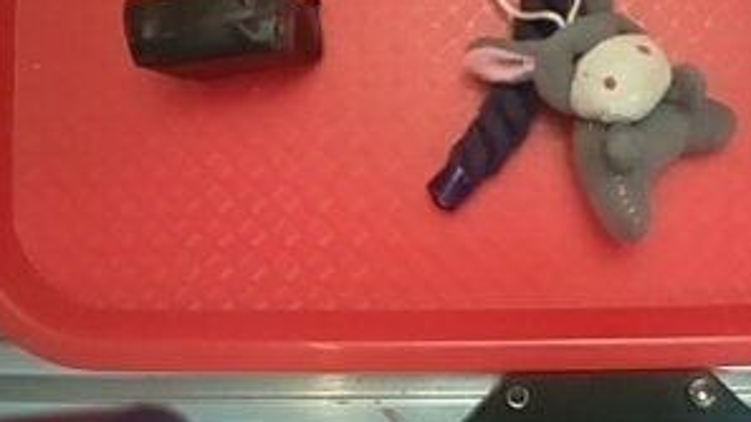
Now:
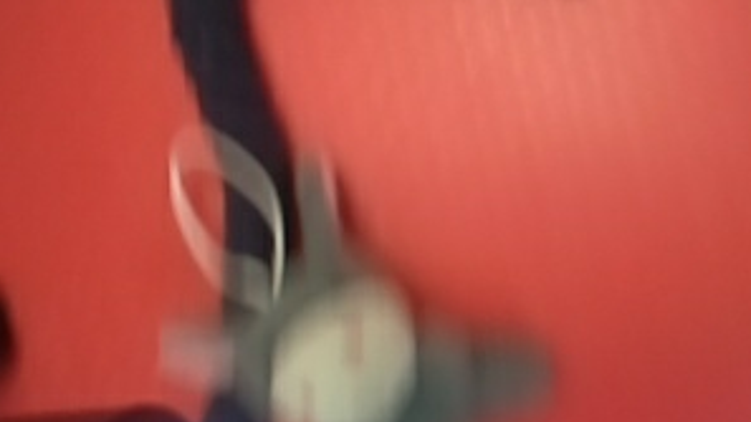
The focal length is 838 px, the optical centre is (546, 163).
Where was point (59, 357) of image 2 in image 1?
[367, 57]
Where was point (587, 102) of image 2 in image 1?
out of view
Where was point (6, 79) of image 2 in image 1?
out of view
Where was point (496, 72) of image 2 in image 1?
out of view
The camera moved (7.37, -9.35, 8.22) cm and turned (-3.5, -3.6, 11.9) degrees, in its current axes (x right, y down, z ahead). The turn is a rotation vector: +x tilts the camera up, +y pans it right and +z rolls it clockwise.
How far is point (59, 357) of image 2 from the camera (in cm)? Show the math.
Same point in image 1: (367, 57)
Lens distortion: too large to triangulate
Estimated depth ~ 21.1 cm
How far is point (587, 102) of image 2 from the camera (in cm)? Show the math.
Same point in image 1: out of view, so can't triangulate
Estimated depth ~ 20.6 cm
